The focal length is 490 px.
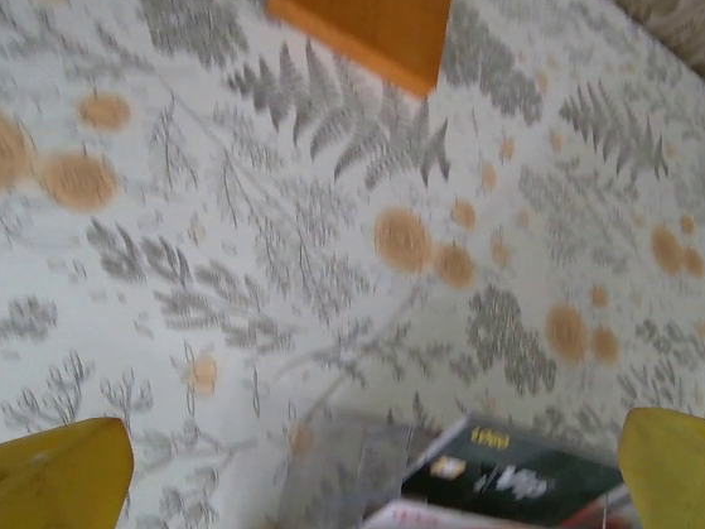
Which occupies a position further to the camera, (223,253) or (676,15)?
(676,15)

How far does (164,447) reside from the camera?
21.6 centimetres

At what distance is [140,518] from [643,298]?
396 millimetres

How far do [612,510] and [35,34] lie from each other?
33.9cm

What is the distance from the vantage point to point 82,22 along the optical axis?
246 mm

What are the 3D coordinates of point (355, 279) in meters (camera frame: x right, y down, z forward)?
(0.002, 0.009, 0.282)

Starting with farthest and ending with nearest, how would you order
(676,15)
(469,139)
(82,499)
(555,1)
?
(676,15) > (555,1) > (469,139) > (82,499)

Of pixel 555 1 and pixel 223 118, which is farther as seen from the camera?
pixel 555 1

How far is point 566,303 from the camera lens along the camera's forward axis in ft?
1.18

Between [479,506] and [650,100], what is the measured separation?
485 millimetres

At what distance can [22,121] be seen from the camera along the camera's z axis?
0.22 metres

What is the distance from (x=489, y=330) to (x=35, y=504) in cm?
28.2

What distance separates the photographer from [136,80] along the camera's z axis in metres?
0.25

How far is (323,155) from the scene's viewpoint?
0.29 metres

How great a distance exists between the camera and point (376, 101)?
1.060 feet

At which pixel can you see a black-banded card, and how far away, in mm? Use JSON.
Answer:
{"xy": [530, 484], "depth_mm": 184}

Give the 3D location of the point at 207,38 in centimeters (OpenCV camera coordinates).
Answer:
(-8.2, -12.8, 27.7)

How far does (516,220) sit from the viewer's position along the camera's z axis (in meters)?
0.36
